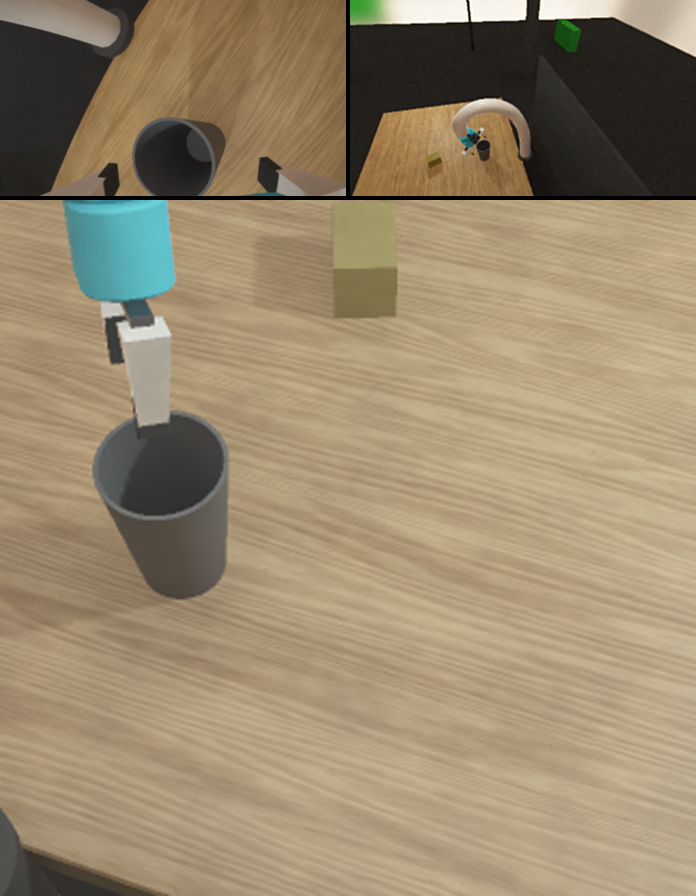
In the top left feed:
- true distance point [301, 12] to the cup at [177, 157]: 25.2 centimetres
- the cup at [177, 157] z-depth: 25.5 centimetres
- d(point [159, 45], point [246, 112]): 16.2 centimetres
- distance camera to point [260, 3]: 25.0 centimetres
